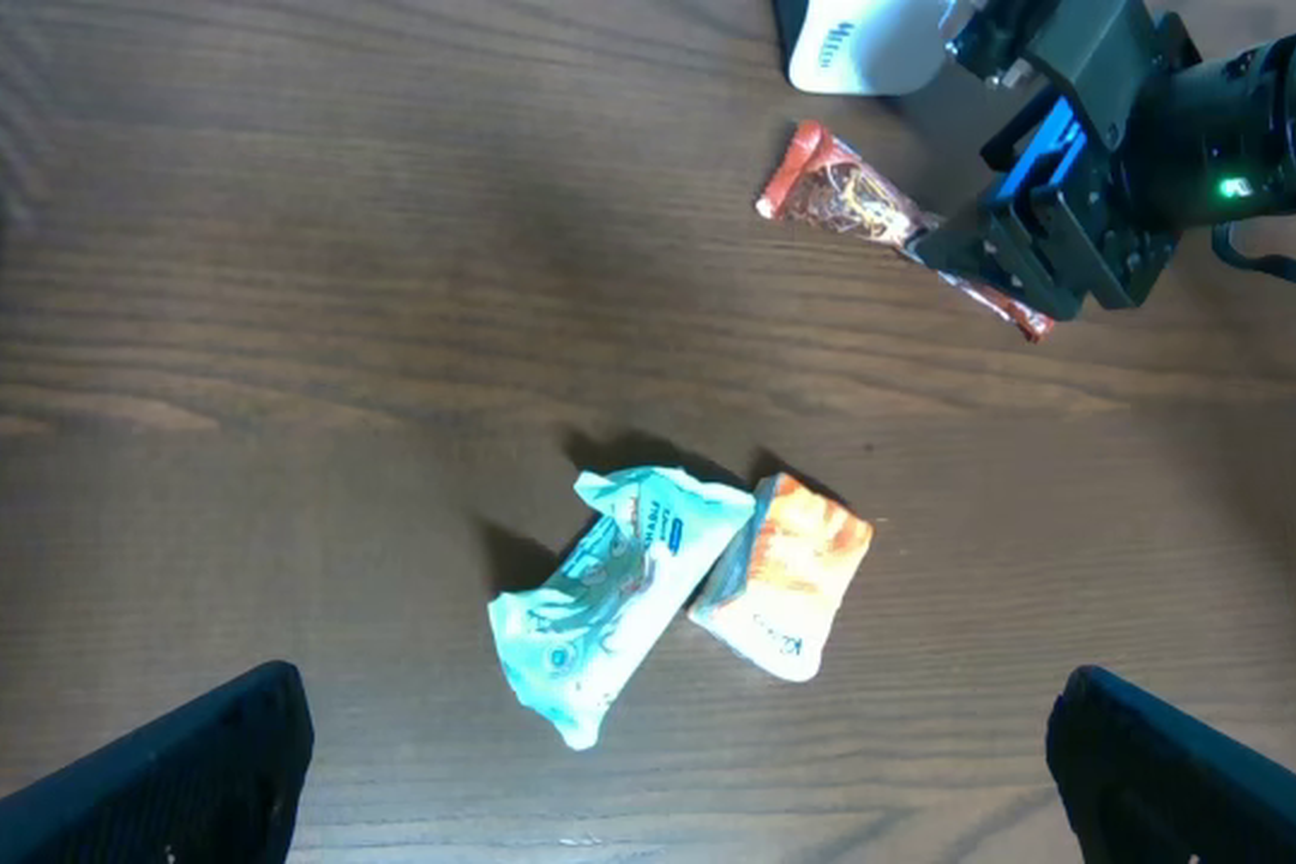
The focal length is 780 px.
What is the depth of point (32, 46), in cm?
34.6
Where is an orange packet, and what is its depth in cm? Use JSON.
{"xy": [826, 190], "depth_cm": 41.0}
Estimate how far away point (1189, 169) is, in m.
0.27
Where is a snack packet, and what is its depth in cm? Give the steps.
Location: (577, 627)
Edges: (522, 702), (681, 470)
Apparent span = √((681 - 522)² + (702 - 470)²) = 281 px
Real span ≈ 10.8 cm
Depth = focal length · real span / apparent span = 780 · 10.8 / 281 = 30.0 cm
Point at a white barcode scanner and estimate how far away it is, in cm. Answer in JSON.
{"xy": [865, 46], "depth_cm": 40.4}
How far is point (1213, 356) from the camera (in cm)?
44.5
